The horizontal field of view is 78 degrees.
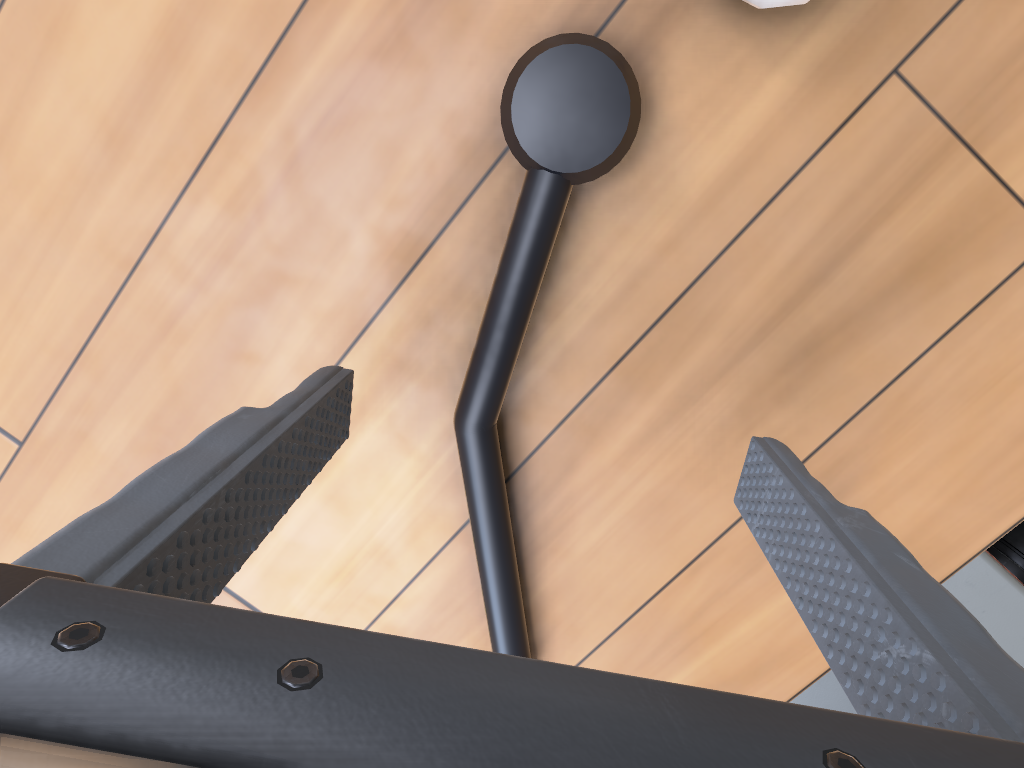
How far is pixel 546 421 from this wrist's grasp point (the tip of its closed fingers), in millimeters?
38

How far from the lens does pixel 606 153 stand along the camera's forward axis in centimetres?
19.5

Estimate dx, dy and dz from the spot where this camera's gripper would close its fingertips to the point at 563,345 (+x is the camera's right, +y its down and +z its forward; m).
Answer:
(0.008, -0.031, 0.029)

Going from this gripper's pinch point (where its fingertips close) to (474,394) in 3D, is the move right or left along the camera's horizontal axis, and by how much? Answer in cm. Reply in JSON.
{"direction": "left", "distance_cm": 2.4}

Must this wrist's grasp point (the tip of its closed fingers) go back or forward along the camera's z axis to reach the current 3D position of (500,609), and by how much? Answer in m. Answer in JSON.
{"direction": "forward", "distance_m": 0.045}

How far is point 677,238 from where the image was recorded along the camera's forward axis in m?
0.222

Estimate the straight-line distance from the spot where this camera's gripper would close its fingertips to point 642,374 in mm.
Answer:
52

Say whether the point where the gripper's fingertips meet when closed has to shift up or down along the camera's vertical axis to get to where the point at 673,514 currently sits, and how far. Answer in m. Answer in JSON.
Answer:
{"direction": "down", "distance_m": 0.035}

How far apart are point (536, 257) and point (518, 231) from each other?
0.40 inches

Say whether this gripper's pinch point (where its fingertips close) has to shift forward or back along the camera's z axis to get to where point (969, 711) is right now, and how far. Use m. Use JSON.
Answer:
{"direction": "back", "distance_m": 0.111}

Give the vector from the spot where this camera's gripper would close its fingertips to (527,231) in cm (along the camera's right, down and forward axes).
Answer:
(-0.6, -6.6, -0.1)

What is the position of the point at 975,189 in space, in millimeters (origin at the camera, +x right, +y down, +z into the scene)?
(155, -65, 212)

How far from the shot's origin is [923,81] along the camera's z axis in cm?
20.4

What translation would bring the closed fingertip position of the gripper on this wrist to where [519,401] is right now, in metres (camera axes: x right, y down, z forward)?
(-0.008, -0.010, 0.036)

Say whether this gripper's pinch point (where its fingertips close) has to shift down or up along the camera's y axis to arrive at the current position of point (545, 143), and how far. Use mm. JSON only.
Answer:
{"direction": "up", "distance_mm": 91}

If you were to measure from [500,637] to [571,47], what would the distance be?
8.43 inches

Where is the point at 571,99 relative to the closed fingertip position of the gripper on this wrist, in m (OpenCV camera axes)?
(0.007, -0.102, -0.018)

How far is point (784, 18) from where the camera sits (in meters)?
0.201

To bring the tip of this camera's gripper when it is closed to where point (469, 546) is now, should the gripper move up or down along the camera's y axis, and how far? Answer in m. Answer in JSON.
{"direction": "down", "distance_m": 0.050}
